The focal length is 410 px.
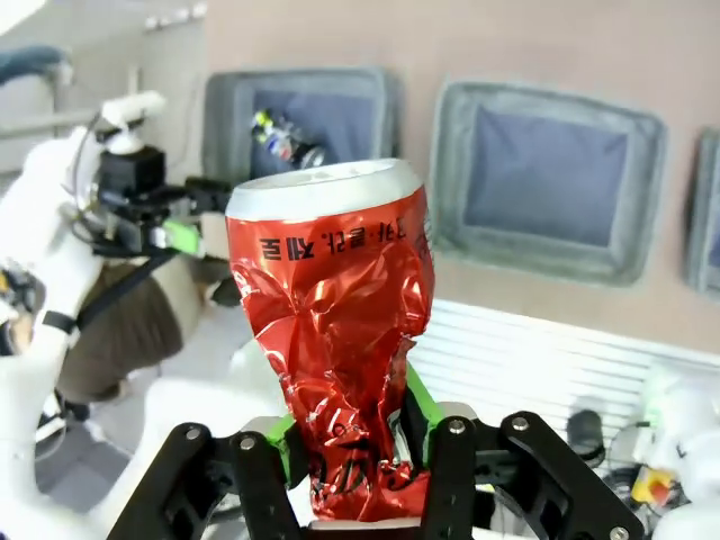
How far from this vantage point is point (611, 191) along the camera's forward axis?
46.0cm

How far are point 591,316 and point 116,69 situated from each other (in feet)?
8.023

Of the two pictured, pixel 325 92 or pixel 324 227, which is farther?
pixel 325 92

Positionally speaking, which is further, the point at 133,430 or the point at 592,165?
the point at 133,430

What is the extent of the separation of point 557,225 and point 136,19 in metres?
2.289

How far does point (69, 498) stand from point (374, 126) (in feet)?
12.480

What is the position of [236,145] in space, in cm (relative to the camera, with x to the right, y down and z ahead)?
(-20.0, -22.3, 63.6)

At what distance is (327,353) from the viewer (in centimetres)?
11.1

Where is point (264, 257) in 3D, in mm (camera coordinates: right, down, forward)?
(-24, -6, 103)

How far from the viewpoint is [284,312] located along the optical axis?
109mm

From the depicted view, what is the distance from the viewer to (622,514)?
6.9cm

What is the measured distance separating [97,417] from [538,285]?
150.95 inches

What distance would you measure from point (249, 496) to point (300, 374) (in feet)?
0.131

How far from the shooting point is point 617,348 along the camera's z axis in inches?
25.50

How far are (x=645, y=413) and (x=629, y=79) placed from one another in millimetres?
621

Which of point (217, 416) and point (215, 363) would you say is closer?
point (217, 416)

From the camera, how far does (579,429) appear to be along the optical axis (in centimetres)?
70.0

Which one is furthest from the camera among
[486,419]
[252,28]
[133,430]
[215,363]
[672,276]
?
[133,430]

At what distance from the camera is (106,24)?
68.76 inches

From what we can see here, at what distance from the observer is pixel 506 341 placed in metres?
0.733

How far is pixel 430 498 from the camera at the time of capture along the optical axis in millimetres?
83

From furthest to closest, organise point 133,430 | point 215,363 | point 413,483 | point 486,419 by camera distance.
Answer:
point 133,430
point 215,363
point 486,419
point 413,483

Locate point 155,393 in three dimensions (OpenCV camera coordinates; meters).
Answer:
(-0.337, 0.188, 0.612)
